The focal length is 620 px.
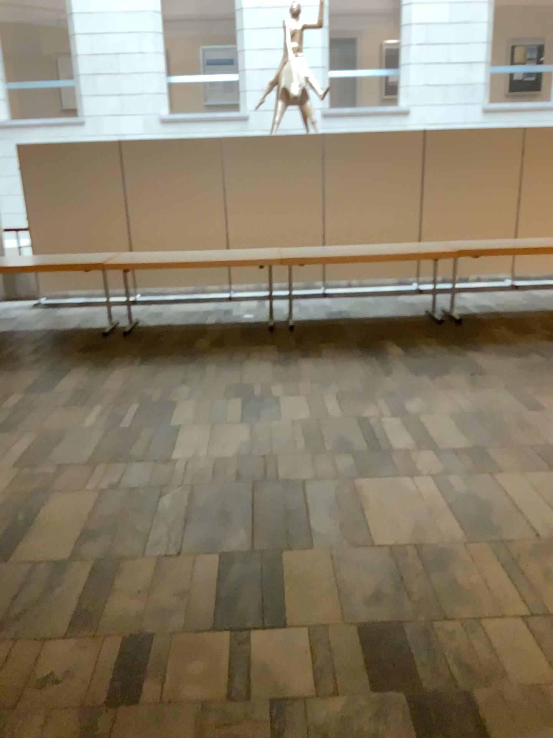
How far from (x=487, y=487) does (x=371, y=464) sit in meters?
0.60

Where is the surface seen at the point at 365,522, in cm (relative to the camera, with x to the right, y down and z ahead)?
(40, 70, 278)

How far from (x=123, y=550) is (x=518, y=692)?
158 centimetres

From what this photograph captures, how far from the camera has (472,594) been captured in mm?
2289

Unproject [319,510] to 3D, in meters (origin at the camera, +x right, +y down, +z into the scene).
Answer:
(0.20, 0.67, 2.88)

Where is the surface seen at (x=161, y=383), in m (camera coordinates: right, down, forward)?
(-0.89, 0.13, 4.74)

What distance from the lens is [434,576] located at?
2.39 m

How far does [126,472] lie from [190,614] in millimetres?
1223

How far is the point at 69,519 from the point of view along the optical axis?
287cm

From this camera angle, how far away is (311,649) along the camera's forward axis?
6.72 ft

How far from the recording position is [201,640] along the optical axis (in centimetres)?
210

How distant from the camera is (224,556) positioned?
2559 mm

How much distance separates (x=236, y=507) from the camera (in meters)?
2.93

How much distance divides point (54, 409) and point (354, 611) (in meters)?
2.78

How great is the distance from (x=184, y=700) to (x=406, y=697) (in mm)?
667

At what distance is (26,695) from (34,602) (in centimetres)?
45

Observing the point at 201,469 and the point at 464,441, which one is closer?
the point at 201,469

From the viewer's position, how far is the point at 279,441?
3646 millimetres

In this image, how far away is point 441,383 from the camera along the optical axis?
453 centimetres
